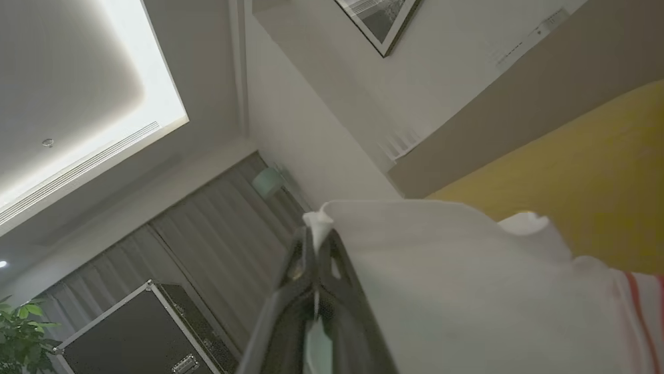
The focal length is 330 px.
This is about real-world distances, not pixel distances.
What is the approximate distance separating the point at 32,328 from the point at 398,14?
3.31 m

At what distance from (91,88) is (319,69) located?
154.9 centimetres

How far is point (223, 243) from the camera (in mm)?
3363

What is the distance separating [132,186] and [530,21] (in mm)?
3328

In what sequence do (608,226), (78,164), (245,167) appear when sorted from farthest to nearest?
1. (245,167)
2. (78,164)
3. (608,226)

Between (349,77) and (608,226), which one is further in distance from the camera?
(349,77)

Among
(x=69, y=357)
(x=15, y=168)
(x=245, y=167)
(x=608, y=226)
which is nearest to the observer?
(x=608, y=226)

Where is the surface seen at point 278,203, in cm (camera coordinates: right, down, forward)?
(-60.5, 18.8, 363.3)

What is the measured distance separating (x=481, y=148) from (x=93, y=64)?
7.486 feet

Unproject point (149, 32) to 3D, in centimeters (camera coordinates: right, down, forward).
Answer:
(-111.8, -95.1, 198.2)

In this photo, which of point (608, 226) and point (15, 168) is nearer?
point (608, 226)

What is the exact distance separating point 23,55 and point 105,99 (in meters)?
0.61

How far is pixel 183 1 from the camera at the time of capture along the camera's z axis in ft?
6.30

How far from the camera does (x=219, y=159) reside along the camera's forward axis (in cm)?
359.6

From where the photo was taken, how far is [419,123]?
1.83 m

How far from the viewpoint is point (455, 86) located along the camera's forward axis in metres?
1.52

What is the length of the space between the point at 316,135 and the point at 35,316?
2682mm

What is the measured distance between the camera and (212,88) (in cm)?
274.5

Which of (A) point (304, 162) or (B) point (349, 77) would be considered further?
(A) point (304, 162)

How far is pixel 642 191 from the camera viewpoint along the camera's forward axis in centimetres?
60.4

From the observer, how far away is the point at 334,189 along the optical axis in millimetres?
2589

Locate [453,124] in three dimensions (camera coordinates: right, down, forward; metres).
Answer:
(0.467, -0.239, 1.303)

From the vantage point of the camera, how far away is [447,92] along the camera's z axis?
1.58 meters
